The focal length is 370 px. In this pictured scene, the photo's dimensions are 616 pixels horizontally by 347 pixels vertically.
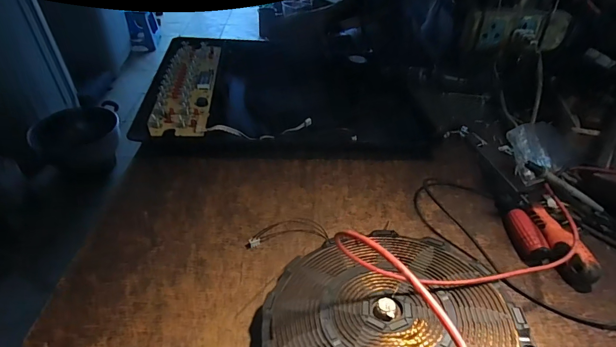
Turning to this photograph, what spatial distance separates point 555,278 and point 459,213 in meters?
0.10

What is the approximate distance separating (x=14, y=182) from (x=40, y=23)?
0.70m

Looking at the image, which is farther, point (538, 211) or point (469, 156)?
point (469, 156)

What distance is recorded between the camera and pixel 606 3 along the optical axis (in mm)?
543

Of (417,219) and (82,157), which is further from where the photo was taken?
(82,157)

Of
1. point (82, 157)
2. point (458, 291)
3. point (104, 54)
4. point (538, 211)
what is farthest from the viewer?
point (104, 54)

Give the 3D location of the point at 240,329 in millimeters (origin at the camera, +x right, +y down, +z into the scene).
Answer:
(-53, 123, 290)

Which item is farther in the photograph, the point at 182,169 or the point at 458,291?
the point at 182,169

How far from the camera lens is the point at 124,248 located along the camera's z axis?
33.5 centimetres

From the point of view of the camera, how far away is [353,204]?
15.82 inches

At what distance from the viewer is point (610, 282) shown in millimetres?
351

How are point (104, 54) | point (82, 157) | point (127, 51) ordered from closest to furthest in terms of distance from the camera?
point (82, 157) → point (104, 54) → point (127, 51)

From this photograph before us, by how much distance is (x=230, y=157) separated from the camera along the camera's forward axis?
0.43 m

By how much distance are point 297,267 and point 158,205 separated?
16.4cm

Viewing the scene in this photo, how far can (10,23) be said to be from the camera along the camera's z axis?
1338mm

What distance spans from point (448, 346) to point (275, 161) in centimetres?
27.3

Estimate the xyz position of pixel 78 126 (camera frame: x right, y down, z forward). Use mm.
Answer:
(-941, -194, 1509)

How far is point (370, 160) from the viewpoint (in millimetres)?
464

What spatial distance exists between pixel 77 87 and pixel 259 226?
5.779 feet

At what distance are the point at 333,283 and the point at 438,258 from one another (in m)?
0.09

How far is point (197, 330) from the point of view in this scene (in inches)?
11.31

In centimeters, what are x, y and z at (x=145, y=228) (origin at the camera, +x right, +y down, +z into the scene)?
(-15.6, 5.3, 35.5)

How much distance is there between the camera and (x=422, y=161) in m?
0.47
